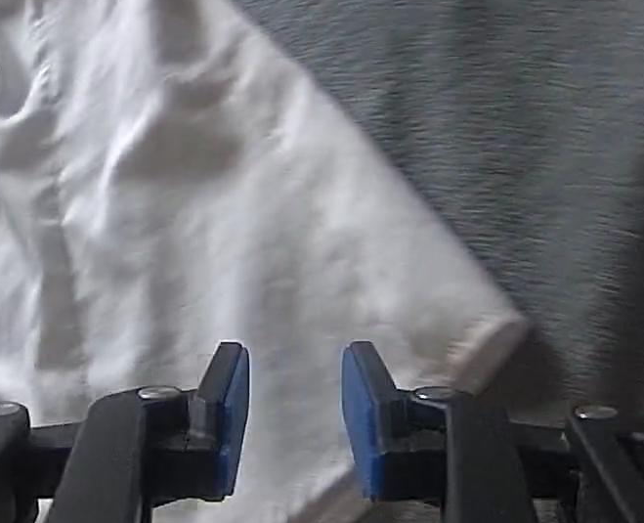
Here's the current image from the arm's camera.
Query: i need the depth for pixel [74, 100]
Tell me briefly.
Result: 35.4 cm or so.
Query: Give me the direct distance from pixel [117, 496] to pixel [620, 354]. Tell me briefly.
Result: Straight line: 16.4 cm.
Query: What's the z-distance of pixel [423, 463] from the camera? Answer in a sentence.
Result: Its depth is about 9.5 cm.
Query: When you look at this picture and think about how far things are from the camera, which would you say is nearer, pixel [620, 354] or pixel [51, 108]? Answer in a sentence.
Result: The nearer one is pixel [620, 354].
